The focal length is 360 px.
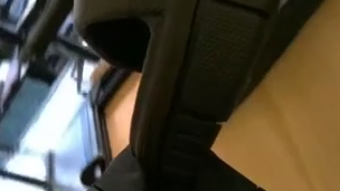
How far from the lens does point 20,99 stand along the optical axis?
3.531 m

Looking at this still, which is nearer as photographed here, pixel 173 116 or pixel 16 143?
pixel 173 116

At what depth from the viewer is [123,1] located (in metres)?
0.079

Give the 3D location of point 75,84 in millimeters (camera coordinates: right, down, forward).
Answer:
(-921, -108, 3431)

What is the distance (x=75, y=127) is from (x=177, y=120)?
125.63 inches

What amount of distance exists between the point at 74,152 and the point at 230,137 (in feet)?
9.434

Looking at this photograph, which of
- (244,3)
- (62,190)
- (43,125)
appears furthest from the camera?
(43,125)

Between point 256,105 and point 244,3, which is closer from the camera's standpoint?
point 244,3

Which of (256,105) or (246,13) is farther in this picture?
(256,105)

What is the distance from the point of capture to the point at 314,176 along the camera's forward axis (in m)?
0.215

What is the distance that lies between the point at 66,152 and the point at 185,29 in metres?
3.212

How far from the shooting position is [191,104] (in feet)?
0.261

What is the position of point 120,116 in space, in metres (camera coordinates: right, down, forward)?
(-0.104, 0.044, 0.742)

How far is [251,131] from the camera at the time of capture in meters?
0.265

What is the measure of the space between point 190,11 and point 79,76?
3.382 m

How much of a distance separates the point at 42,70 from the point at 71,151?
0.743 meters

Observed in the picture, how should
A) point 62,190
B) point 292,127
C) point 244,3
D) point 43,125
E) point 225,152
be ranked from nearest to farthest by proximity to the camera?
point 244,3
point 292,127
point 225,152
point 62,190
point 43,125

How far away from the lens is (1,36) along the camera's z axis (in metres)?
1.118

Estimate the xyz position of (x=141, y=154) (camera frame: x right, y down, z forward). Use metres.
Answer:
(-0.007, 0.014, 0.087)

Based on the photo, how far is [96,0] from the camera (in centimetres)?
8.3

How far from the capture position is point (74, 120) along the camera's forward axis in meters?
3.219

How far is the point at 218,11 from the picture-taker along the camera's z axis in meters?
0.073

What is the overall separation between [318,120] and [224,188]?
170 millimetres
